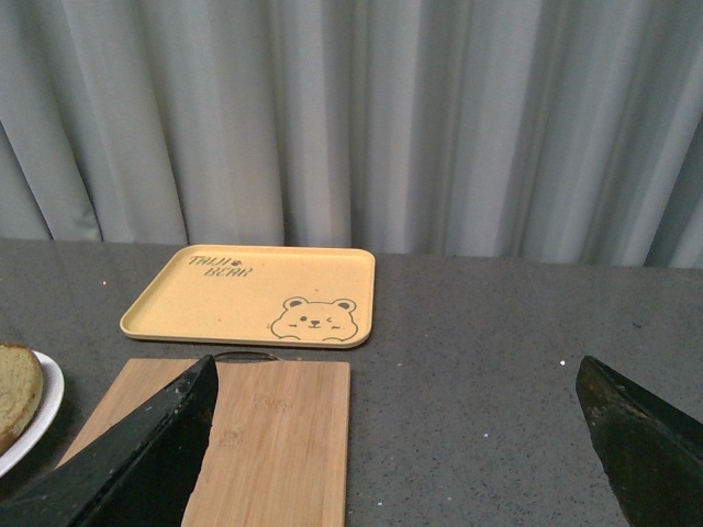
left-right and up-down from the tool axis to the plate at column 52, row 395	left 29 cm / down 24 cm
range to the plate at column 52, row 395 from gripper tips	43 cm
